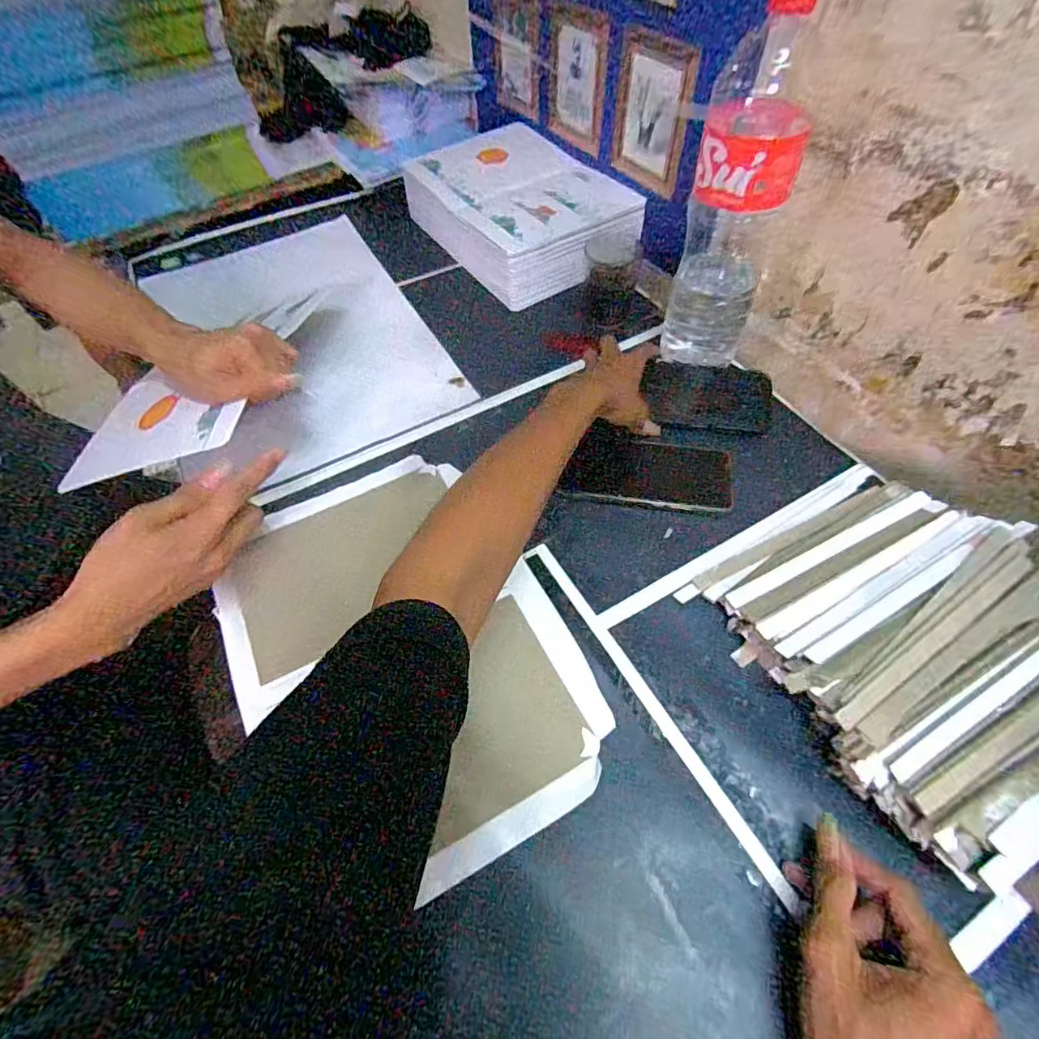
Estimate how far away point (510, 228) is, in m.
0.709
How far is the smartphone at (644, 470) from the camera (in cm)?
53.3
